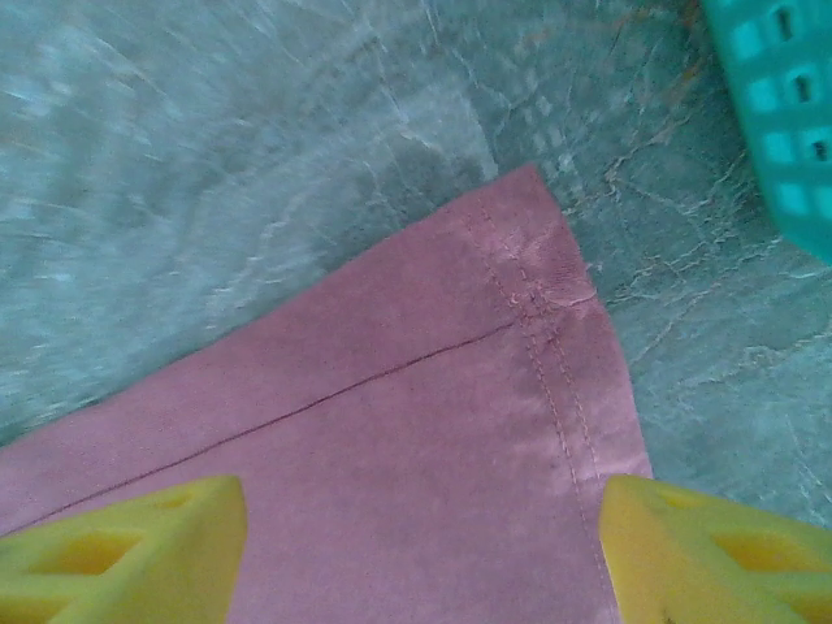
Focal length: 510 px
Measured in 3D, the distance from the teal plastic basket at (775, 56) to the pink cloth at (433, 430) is 11 cm.
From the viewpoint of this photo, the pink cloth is 13 cm away.
